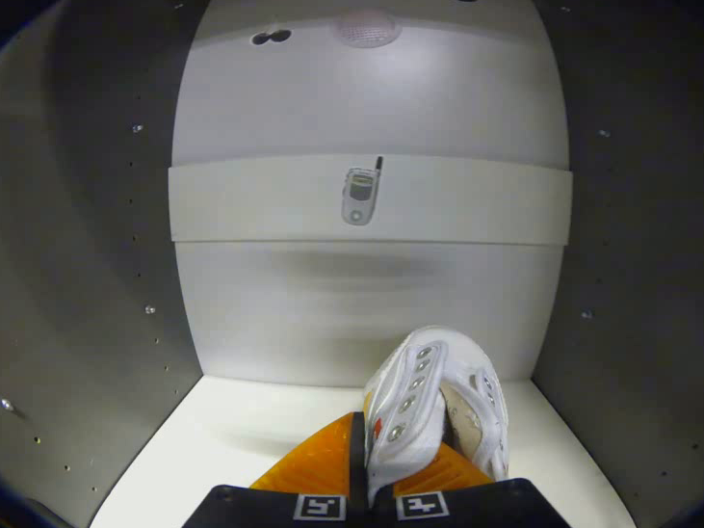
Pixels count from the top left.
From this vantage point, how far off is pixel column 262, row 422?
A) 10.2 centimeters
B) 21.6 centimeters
B
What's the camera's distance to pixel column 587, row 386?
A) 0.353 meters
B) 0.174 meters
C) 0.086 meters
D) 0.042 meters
B
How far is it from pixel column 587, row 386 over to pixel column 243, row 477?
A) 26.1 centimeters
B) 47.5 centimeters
A
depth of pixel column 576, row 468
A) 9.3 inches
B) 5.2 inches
B
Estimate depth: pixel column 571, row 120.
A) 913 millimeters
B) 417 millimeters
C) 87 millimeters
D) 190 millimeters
D
